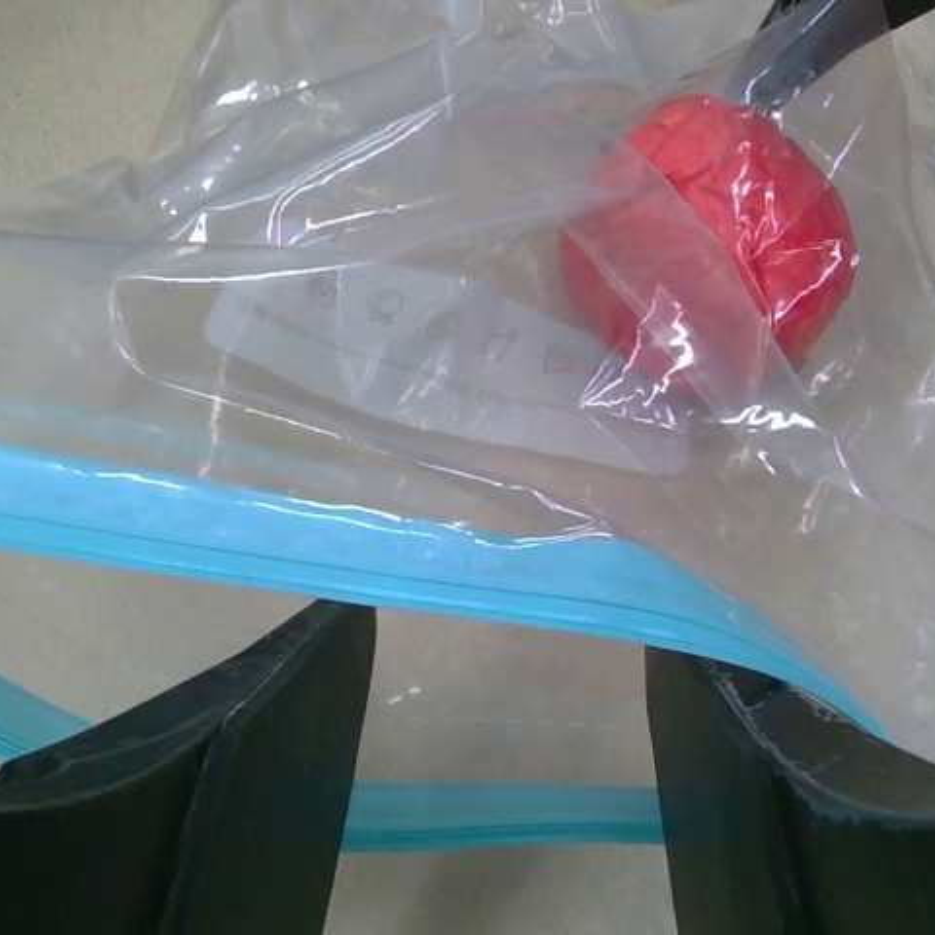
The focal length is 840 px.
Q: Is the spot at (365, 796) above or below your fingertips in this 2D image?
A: In the 2D image, the spot at (365, 796) is below the fingertips.
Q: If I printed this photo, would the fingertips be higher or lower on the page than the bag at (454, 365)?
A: In the photo, the fingertips appear lower than the bag at (454, 365).
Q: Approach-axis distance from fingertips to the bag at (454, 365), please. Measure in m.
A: About 0.080m.
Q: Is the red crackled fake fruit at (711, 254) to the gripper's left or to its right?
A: Right, I think.
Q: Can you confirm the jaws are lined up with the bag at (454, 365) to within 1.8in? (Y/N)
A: Y
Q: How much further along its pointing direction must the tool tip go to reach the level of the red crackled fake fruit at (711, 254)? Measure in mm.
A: Around 75mm to go.
